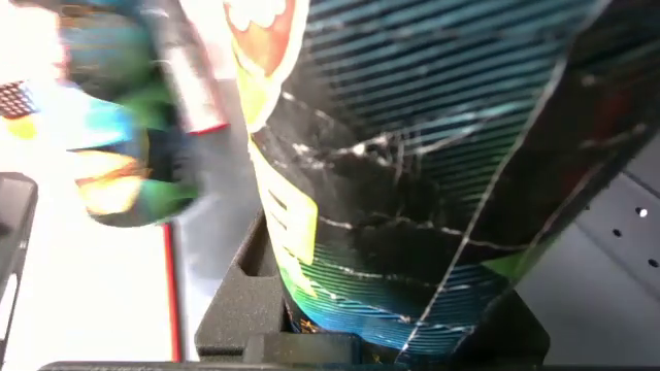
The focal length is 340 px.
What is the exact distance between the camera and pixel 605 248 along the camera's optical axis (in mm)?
238

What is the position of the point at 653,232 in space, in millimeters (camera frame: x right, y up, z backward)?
(203, -30, -209)

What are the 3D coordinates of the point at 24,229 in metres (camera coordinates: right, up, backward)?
(-0.364, -0.053, -0.400)

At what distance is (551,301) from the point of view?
0.749 feet

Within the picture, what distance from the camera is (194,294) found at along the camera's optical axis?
0.24 meters

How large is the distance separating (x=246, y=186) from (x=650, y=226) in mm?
291

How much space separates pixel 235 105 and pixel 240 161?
85 millimetres

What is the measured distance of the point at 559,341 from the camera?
0.693ft

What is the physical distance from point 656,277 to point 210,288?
29.6 cm

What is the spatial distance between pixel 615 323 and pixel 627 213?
0.235 feet

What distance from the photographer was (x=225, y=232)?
271 millimetres

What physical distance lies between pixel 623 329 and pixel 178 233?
0.32 metres

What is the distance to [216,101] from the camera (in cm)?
32.9

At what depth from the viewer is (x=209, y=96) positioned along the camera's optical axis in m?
0.32

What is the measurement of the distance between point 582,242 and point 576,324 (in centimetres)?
6.6

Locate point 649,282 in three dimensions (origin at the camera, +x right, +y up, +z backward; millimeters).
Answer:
(210, -64, -219)

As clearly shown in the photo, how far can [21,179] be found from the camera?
439mm

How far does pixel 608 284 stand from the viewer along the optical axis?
0.762 ft
